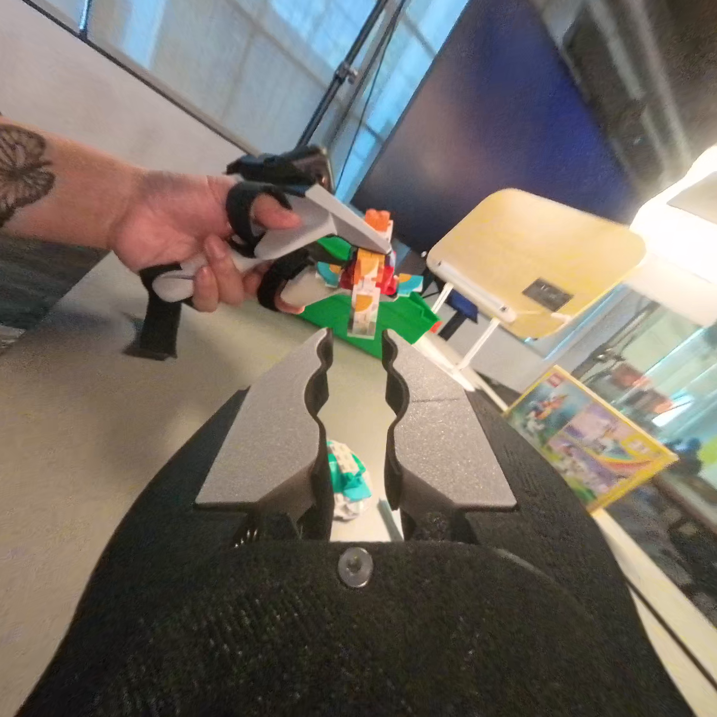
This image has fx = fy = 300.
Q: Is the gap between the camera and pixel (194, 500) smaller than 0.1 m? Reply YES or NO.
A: YES.
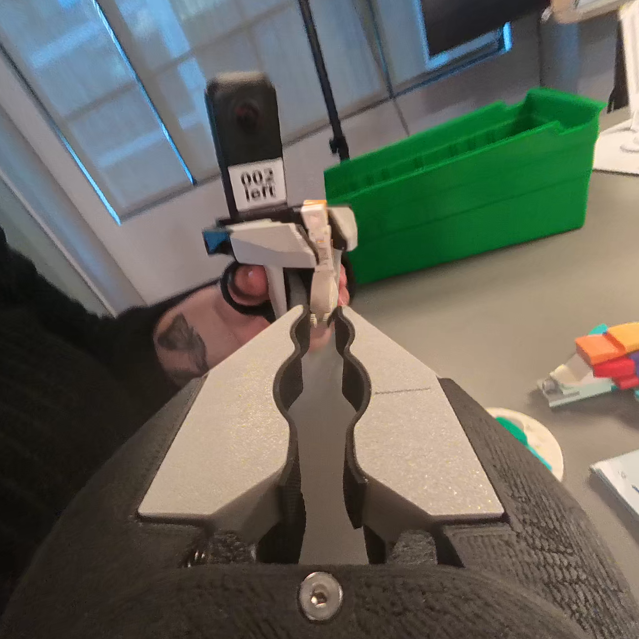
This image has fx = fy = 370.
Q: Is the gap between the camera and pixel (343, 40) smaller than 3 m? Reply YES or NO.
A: YES.
